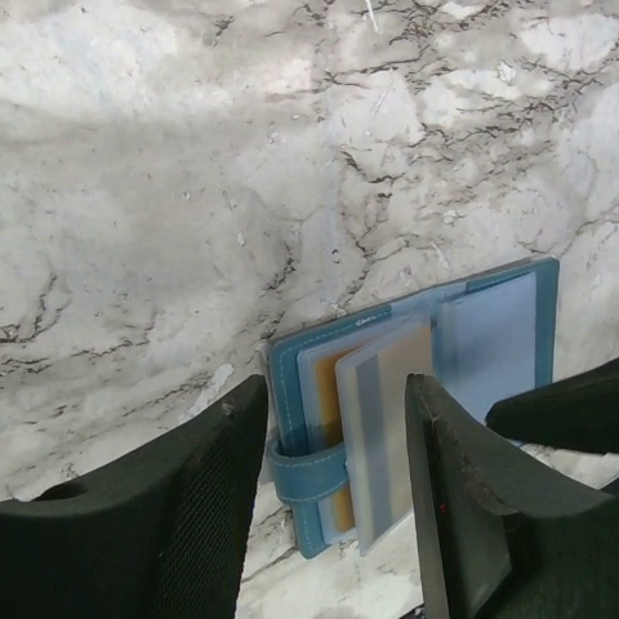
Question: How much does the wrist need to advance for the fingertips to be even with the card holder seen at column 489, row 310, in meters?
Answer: 0.087

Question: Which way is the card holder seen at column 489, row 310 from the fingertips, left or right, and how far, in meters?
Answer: 0.066 to the right

